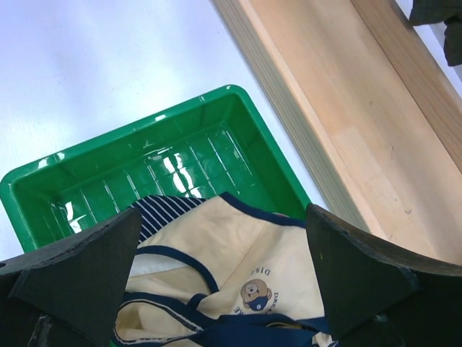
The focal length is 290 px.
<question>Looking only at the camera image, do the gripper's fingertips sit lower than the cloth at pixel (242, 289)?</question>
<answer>no</answer>
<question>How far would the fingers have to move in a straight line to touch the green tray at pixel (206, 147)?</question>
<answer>20.5 centimetres</answer>
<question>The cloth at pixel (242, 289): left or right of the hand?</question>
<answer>right</answer>
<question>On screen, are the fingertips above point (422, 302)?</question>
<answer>yes</answer>
